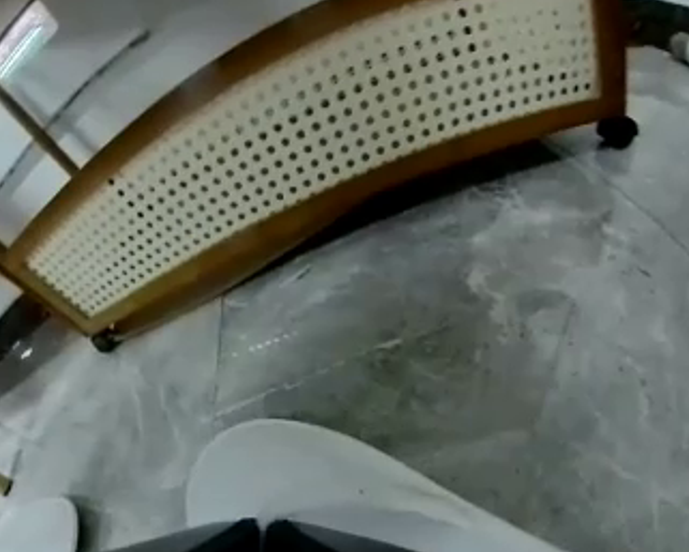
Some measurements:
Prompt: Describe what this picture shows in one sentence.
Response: A tilted, wide-angle view shows a brown-framed perforated panel on casters standing on a grey marbled floor, with smooth white shapes at the bottom edge.

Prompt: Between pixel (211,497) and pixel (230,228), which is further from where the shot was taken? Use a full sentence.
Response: Of the two, pixel (230,228) and pixel (211,497), the farther is pixel (230,228).

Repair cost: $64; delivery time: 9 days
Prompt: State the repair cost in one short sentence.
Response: The repair cost is $64.

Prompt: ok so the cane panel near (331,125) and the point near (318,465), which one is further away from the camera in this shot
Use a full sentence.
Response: Of the cane panel near (331,125) and the point near (318,465), the camera is farther from the cane panel.

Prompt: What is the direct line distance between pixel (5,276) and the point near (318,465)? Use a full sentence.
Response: Pixel (5,276) and the point near (318,465) are 15.7 inches apart.

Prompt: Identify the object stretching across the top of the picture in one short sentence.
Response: It is a brown-framed panel with a cream, hole-patterned center and dark casters.

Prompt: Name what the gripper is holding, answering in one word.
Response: Nothing

